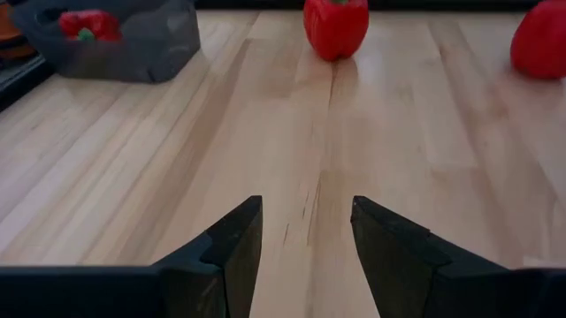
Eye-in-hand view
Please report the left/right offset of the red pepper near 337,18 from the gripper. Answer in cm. 5.0 cm right
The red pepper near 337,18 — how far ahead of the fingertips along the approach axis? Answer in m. around 0.270 m
